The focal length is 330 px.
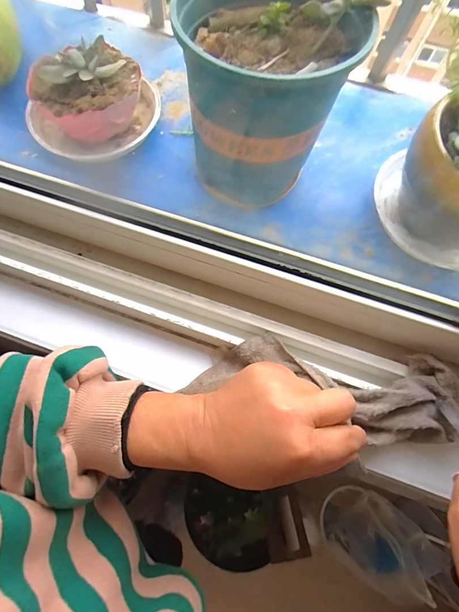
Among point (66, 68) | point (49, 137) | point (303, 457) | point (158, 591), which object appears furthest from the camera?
point (49, 137)

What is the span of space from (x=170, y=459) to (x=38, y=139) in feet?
1.26

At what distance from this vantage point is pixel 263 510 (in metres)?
0.77

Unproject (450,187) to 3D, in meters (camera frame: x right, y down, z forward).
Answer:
(0.193, -0.104, 0.302)

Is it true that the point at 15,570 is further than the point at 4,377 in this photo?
No

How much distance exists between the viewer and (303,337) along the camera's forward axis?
1.073 feet

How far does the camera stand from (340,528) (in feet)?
2.57

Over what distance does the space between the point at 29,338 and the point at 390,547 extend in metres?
0.84

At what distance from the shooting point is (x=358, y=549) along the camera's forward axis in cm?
75.4

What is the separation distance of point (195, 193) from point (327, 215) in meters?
0.16

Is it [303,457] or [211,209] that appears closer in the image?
[303,457]

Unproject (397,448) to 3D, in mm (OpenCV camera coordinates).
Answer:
(151, 129, 314)

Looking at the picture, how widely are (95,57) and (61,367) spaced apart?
1.097 feet

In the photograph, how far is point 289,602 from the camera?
1117 mm

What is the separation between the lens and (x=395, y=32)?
0.45 m

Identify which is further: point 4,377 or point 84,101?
point 84,101

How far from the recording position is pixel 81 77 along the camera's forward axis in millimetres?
349

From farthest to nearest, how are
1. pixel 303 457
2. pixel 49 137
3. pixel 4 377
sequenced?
pixel 49 137 > pixel 4 377 > pixel 303 457

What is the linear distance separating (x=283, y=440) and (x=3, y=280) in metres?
0.32

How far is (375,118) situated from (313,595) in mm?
1379

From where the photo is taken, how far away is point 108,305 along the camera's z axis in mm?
342

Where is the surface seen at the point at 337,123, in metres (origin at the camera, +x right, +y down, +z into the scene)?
(0.150, -0.255, 0.469)

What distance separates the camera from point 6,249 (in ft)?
1.11
